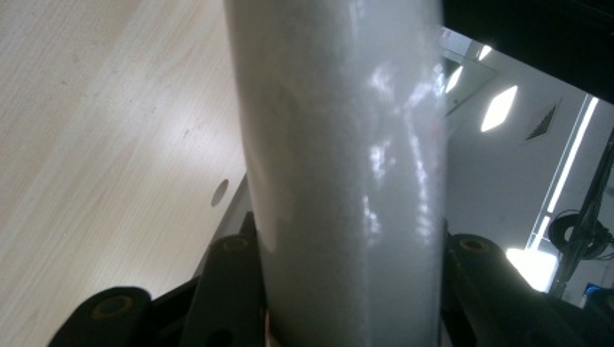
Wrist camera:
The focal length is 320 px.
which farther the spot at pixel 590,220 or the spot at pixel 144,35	The spot at pixel 590,220.
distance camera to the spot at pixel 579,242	122 cm.
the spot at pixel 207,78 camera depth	32 cm.
